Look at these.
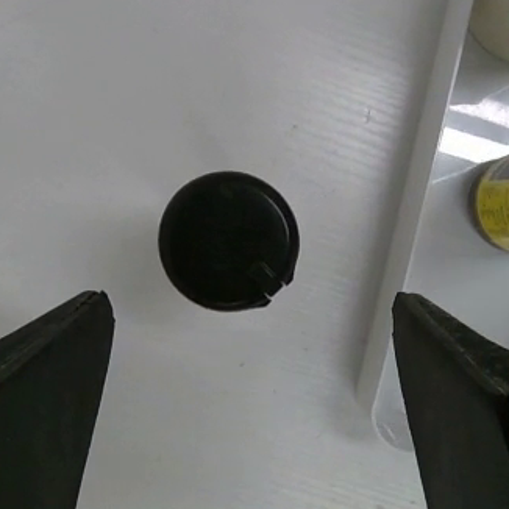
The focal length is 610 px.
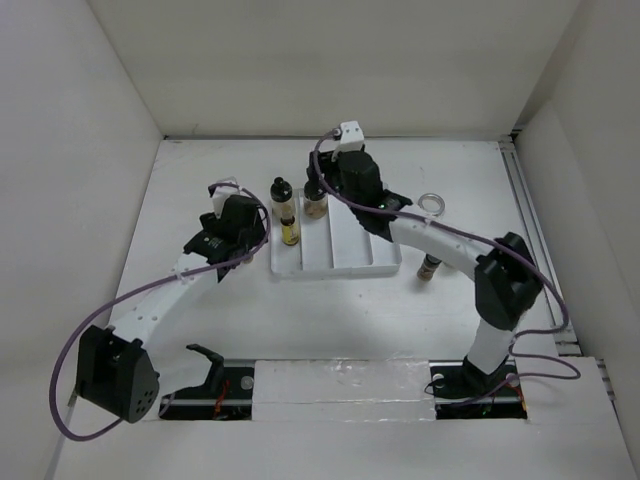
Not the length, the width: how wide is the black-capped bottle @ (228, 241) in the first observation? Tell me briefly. Around 1.6 inches, I'd say.
